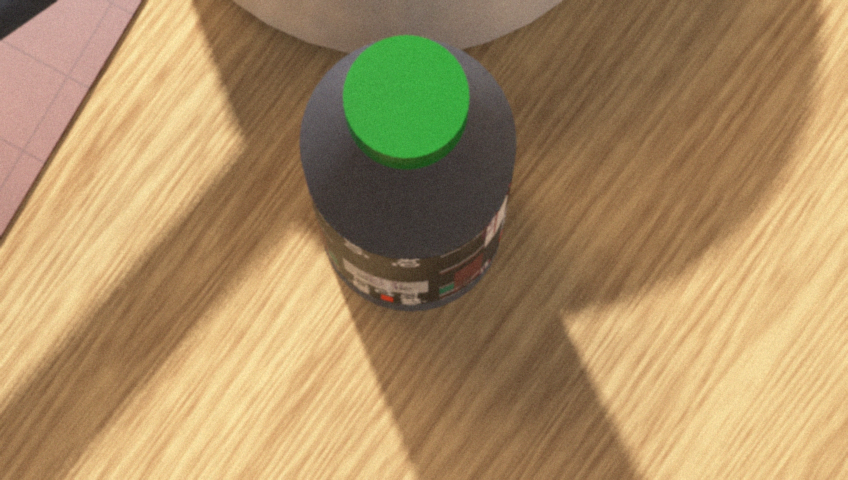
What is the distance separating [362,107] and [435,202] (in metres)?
0.040

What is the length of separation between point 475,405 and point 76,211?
0.138 m

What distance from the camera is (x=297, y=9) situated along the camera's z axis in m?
0.632

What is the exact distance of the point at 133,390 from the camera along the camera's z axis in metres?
0.653

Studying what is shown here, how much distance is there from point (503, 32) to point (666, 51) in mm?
52

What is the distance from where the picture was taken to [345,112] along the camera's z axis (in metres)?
0.506

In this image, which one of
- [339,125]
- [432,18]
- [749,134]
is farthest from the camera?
[749,134]

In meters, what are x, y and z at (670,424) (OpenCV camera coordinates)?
(0.075, 0.056, 0.651)

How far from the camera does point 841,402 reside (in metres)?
0.652

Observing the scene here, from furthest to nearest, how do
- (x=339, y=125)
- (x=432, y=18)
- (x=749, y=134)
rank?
(x=749, y=134)
(x=432, y=18)
(x=339, y=125)

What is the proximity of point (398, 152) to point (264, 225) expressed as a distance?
0.165 meters

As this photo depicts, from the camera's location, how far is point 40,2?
1.880 ft

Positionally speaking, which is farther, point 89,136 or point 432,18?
point 89,136

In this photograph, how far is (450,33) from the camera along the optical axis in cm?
64.6

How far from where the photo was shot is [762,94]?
67.0 centimetres

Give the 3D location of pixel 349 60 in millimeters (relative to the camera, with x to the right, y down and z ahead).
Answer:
(-19, -46, 552)

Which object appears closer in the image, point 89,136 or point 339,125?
point 339,125

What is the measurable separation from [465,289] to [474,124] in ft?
0.414

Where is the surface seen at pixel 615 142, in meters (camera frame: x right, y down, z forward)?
(0.060, -0.030, 0.667)

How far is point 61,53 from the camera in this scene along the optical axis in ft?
2.198

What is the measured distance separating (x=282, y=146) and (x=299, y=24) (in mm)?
40

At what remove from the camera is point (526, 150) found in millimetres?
666
